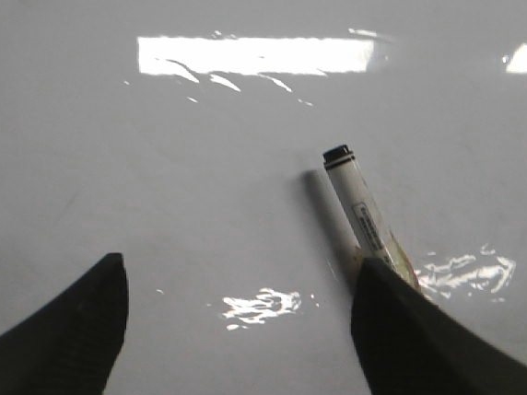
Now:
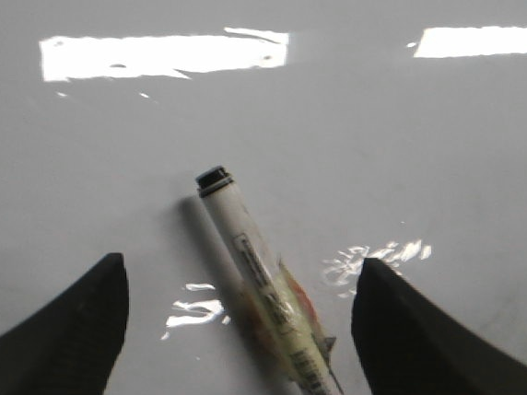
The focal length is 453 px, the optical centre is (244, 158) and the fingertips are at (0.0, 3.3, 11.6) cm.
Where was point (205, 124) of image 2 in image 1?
[329, 111]
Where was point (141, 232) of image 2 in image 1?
[273, 195]
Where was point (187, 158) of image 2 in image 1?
[311, 137]
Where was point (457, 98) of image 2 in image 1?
out of view
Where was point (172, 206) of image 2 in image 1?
[298, 177]
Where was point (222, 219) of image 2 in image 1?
[344, 189]
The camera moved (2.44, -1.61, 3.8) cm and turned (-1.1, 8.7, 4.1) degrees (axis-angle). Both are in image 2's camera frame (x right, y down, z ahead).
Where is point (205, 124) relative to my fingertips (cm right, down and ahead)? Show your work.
Same point in image 1: (329, 111)
Lens distortion: small
Without the rotation = (329, 111) rotated by (1.1, -8.7, -4.1) degrees = (256, 100)
Parallax in x = 256 - 205 = 51 px
Pixels from centre = 256 - 244 = 12 px
Depth = (focal length * move right - pixels from centre * move ahead) / parallax = (453 * 2.44 - 12 * 3.8) / 51 = (1105.32 - 45.6) / 51 = 1059.72 / 51 = 20.8 cm
Right of the camera = (x - centre x) * depth / focal length = (205 - 244) * 20.8 / 453 = -1.8 cm
Down from the camera = (y - centre y) * depth / focal length = (124 - 158) * 20.8 / 453 = -1.6 cm
Offset = (right, down, depth) - fingertips = (-1.8, -1.6, 20.8) - (0.0, 3.3, 11.6) = (-1.8, -4.9, 9.2) cm
Would closing now pinch that exact spot? no
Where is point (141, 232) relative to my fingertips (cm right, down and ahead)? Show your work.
Same point in image 1: (273, 195)
Lens distortion: small
Without the rotation = (273, 195) rotated by (1.1, -8.7, -4.1) degrees = (206, 187)
Parallax in x = 206 - 141 = 65 px
Pixels from centre = 206 - 244 = -38 px
Depth = (focal length * move right - pixels from centre * move ahead) / parallax = (453 * 2.44 - (-38) * 3.8) / 65 = (1105.32 - (-144.4)) / 65 = 1249.72 / 65 = 19.2 cm
Right of the camera = (x - centre x) * depth / focal length = (141 - 244) * 19.2 / 453 = -4.4 cm
Down from the camera = (y - centre y) * depth / focal length = (232 - 158) * 19.2 / 453 = 3.1 cm
Offset = (right, down, depth) - fingertips = (-4.4, 3.1, 19.2) - (0.0, 3.3, 11.6) = (-4.4, -0.2, 7.6) cm
Would closing now pinch that exact spot? no
